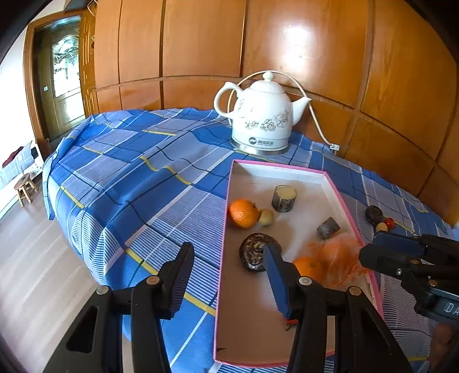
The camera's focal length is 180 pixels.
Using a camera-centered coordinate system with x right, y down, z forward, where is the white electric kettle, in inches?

(3.0, -7.1, 13.5)

